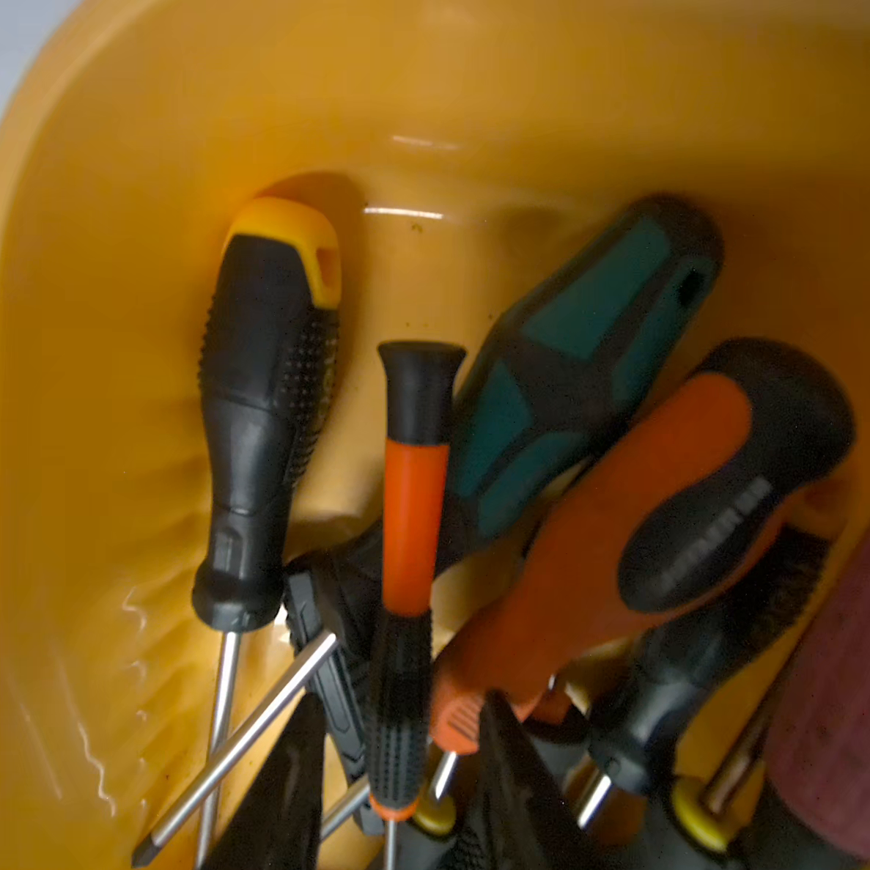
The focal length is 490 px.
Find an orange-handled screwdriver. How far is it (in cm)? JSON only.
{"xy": [665, 523], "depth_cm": 8.3}
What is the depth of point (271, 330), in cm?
10.2
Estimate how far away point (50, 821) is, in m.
0.10
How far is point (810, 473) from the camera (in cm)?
7.9
